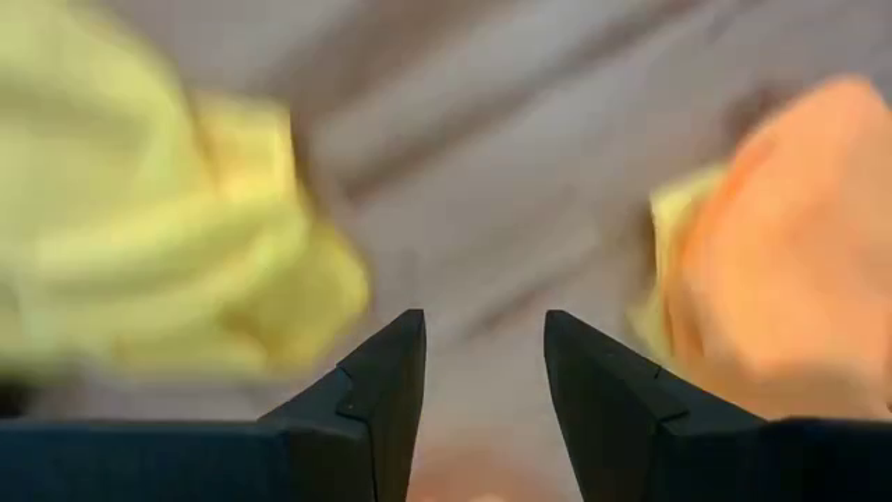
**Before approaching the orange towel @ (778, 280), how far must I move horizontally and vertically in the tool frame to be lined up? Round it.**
Right 6 inches, then down 1 inch

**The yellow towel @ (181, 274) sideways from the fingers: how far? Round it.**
Left 5 inches

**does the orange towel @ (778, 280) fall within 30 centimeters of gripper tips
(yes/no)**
Yes

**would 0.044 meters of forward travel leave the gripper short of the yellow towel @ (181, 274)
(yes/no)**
Yes

